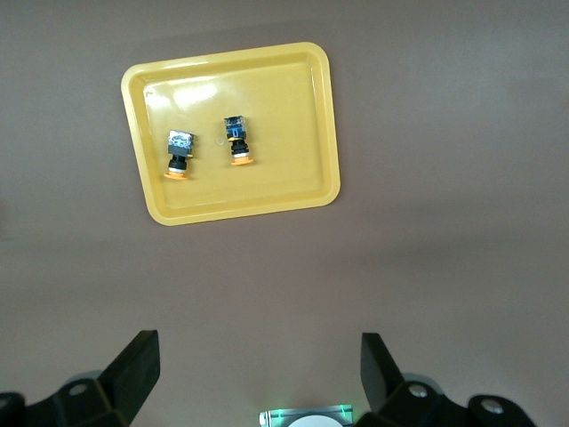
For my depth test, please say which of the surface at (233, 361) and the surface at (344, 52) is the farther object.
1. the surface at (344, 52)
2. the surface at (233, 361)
2.
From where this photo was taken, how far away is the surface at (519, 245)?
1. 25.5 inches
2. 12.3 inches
1.
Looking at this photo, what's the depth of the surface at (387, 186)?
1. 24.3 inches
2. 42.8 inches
1.
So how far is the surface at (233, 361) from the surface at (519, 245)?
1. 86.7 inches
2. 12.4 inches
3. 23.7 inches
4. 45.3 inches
3.
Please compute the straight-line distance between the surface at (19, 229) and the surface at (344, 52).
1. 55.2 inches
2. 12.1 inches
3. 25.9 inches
3.
